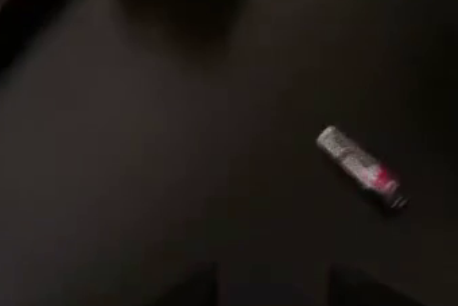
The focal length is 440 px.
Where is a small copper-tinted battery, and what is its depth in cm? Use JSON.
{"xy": [357, 162], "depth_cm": 17.9}
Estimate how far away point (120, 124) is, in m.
0.235
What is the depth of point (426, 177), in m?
0.174
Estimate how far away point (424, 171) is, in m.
0.175
